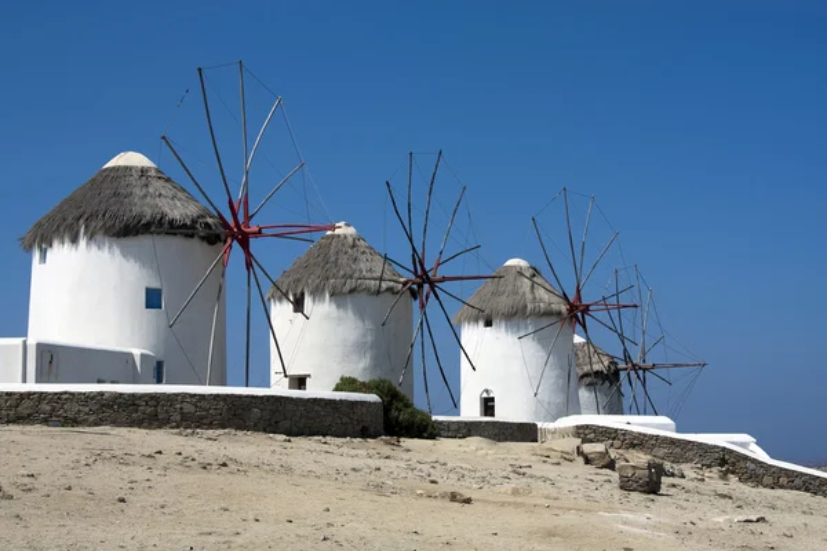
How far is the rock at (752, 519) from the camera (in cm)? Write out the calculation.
Edge pixels: (734, 520), (766, 519)
Physical size ≈ 39.9 cm
Size in the image = √((766 - 734)² + (520 - 519)²) = 32 px
Focal length ≈ 1140 px
Distance from the camera = focal length · physical size / size in the image = 1140 · 39.9 / 32 = 1421.4 cm
